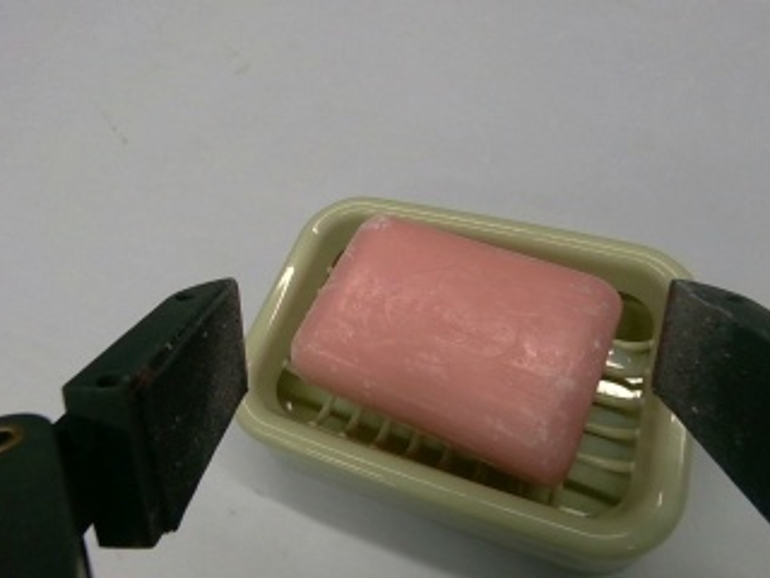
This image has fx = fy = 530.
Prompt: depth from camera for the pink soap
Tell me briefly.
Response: The pink soap sits about 13.1cm away.

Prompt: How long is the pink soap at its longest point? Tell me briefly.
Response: About 7.4cm, I think.

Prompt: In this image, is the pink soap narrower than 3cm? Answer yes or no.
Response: No.

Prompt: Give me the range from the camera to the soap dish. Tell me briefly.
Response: The depth is 11.7cm.

